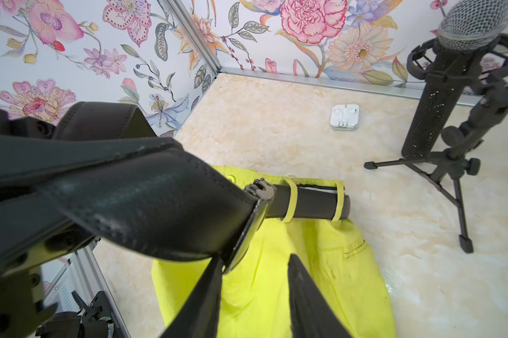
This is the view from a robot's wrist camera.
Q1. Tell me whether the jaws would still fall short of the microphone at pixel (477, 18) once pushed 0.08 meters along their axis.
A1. yes

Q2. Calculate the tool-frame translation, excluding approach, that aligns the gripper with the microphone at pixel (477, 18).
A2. Move the gripper 21.6 centimeters right and 11.6 centimeters up.

